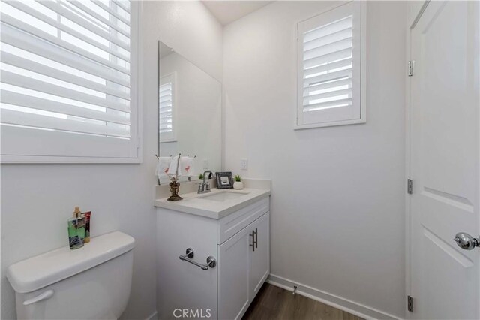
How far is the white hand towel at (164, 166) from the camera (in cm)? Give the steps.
Edge pixels: (164, 156), (161, 177)
Physical size ~ 14.8 cm
Size in the image = sqrt((164 - 161)**2 + (177 - 156)**2) = 21 px
Focal length ~ 180 px
Depth = focal length * physical size / size in the image = 180 * 14.8 / 21 = 126.9 cm
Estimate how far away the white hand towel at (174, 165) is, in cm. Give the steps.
Edge pixels: (179, 154), (176, 178)
Physical size ~ 17.0 cm
Size in the image = sqrt((179 - 176)**2 + (178 - 154)**2) = 24 px
Depth = focal length * physical size / size in the image = 180 * 17.0 / 24 = 127.5 cm
